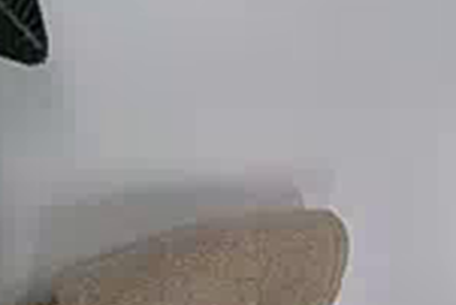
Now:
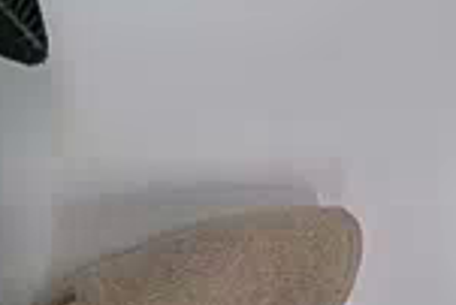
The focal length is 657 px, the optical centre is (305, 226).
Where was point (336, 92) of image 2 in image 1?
[325, 80]
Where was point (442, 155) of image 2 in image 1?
[434, 145]
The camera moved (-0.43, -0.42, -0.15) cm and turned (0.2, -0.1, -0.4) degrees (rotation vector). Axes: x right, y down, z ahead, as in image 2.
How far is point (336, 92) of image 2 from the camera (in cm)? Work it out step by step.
In image 1: (325, 80)
Lens distortion: small
Without the rotation = (325, 80) rotated by (-0.2, 0.1, 0.4) degrees = (327, 83)
Parallax in x = 327 − 336 = -9 px, too small to triangulate
Depth ≈ 35.0 cm
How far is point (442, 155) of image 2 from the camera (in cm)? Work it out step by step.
In image 1: (434, 145)
Lens distortion: small
Without the rotation = (434, 145) rotated by (-0.2, 0.1, 0.4) degrees = (436, 148)
Parallax in y = 148 − 155 = -7 px, too small to triangulate
Depth ≈ 43.6 cm
